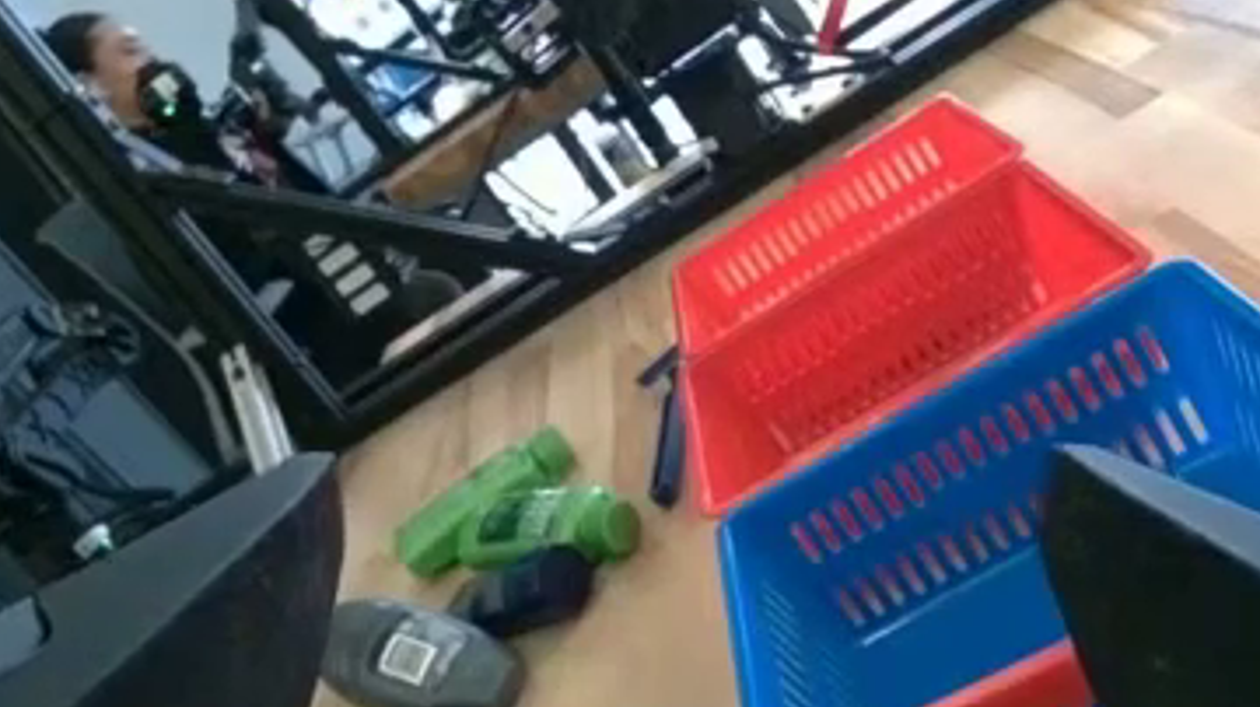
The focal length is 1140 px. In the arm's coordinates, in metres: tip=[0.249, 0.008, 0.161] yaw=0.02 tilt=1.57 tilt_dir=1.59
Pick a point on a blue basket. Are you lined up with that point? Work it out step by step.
Blue basket: pixel (890, 603)
Going straight down, the gripper lands: below the image
Gap right in the image ≈ -0.026 m
Gap up in the image ≈ 0.198 m
Image right, in the arm's axes = (cos(yaw), sin(yaw)) = (cos(0.02), sin(0.02)) = (1.000, 0.020)
Image up, in the arm's axes = (-sin(yaw), cos(yaw)) = (-0.020, 1.000)
Move = gap right × image right + gap up × image up = -0.026 × (1.000, 0.020) + 0.198 × (-0.020, 1.000) = (-0.030, 0.197) m
Target = tip + move = (0.249, 0.008) + (-0.030, 0.197) = (0.219, 0.205) m
Length of the move = √((-0.030)² + 0.197²) = 0.199 m
Lined up (within 0.02 m)? 0.199 ≥ 0.02, so no
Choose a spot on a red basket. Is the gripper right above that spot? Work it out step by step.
Red basket: pixel (932, 250)
Going straight down, the gripper lands: below the image
Gap right in the image ≈ 0.047 m
Gap up in the image ≈ 0.318 m
Image right, in the arm's axes = (cos(yaw), sin(yaw)) = (cos(0.02), sin(0.02)) = (1.000, 0.020)
Image up, in the arm's axes = (-sin(yaw), cos(yaw)) = (-0.020, 1.000)
Move = gap right × image right + gap up × image up = 0.047 × (1.000, 0.020) + 0.318 × (-0.020, 1.000) = (0.041, 0.319) m
Target = tip + move = (0.249, 0.008) + (0.041, 0.319) = (0.290, 0.327) m
Length of the move = √(0.041² + 0.319²) = 0.322 m
Lined up (within 0.02 m)? 0.322 ≥ 0.02, so no
